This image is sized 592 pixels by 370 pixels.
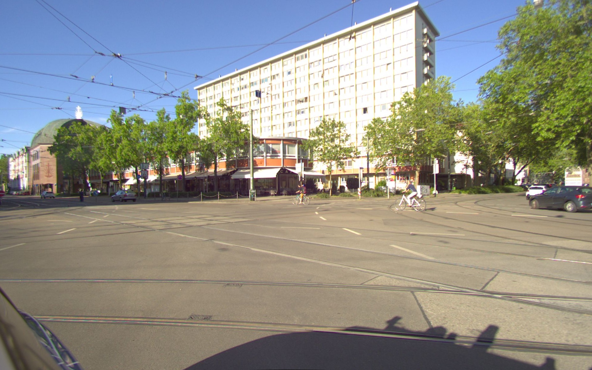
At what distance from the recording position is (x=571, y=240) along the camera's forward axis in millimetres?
6181

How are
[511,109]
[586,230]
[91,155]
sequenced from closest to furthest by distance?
[586,230] < [511,109] < [91,155]

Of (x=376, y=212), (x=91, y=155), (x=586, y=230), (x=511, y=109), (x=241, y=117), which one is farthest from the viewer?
(x=91, y=155)

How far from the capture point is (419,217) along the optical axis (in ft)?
34.4

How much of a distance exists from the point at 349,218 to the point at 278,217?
2320 millimetres

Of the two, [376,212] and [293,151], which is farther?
[293,151]

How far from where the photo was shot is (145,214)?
10469mm

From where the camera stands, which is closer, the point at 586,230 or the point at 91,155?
the point at 586,230

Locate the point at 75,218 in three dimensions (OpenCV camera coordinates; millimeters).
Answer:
(-6100, 938, 8681)

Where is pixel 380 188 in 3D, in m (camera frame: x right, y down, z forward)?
(13.60, 0.64, 46.79)

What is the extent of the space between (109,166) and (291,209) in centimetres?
8108

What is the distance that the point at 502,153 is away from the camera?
200 ft

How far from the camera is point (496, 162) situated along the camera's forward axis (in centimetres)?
6425

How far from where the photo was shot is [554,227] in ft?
26.5

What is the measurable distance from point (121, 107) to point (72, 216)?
2571 inches

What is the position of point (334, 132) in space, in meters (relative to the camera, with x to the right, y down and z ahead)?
(5.61, -6.49, 39.95)

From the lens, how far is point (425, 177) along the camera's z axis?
221 feet

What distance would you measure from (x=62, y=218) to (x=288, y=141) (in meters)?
35.8

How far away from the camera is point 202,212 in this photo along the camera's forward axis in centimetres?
1136

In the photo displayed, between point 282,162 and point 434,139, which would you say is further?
point 434,139

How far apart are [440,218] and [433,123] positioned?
37.9 m

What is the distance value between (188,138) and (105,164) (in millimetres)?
43019

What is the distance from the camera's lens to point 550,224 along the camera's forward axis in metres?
8.84
